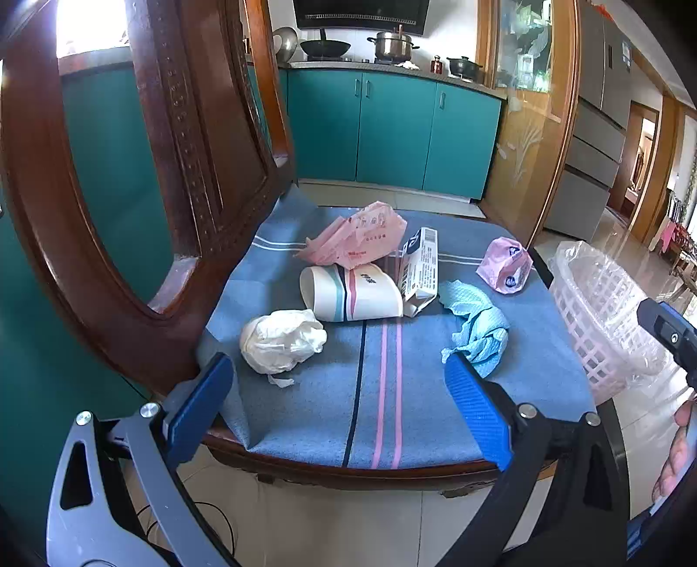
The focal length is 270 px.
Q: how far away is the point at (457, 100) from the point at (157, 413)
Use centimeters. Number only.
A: 168.1
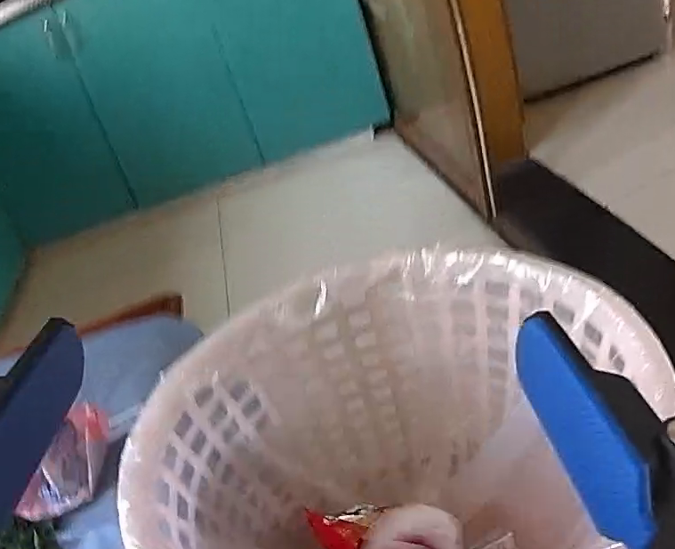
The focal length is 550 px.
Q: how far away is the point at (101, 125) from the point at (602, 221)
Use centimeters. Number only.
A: 134.2
